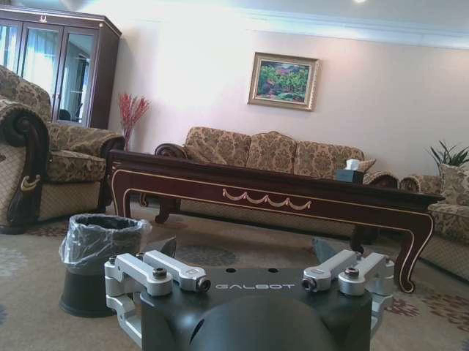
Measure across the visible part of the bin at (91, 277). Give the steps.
Physical size ≈ 33.1 cm
Edges: (79, 315), (112, 216)
Apparent size = √((112 − 79)² + (315 − 216)²) = 104 px
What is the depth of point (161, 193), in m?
1.53
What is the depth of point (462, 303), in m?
1.39
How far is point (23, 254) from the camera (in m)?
1.24
